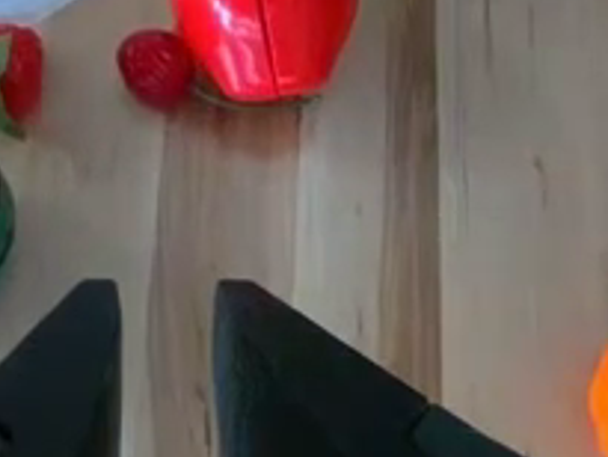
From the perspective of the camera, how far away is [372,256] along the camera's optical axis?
0.307 m

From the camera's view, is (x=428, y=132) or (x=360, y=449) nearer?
(x=360, y=449)

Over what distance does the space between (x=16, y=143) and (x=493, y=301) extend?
156 millimetres

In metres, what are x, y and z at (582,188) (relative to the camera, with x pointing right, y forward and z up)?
(0.084, 0.322, 0.013)

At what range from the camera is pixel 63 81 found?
0.313m

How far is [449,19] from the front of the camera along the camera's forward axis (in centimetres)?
33.6

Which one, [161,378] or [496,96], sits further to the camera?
[496,96]

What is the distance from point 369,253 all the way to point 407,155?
3.6cm

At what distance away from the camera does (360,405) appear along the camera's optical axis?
7.8 centimetres

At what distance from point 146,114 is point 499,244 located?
0.384 ft

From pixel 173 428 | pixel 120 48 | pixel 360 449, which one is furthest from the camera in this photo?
pixel 120 48

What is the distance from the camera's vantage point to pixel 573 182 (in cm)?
32.3

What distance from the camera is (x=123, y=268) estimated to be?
29.6cm

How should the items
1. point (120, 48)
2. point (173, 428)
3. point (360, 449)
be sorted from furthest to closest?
point (120, 48), point (173, 428), point (360, 449)

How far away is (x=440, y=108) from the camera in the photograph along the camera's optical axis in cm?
32.6

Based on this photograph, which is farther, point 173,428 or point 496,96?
point 496,96

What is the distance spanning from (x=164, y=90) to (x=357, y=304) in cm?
8.9

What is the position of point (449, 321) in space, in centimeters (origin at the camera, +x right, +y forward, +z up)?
(4.1, 30.4, -2.7)

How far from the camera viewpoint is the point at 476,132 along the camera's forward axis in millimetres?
324

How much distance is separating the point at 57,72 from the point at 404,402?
0.849 feet

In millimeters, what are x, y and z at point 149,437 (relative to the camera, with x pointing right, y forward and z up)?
(-46, 281, -61)

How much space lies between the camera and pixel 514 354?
303 mm
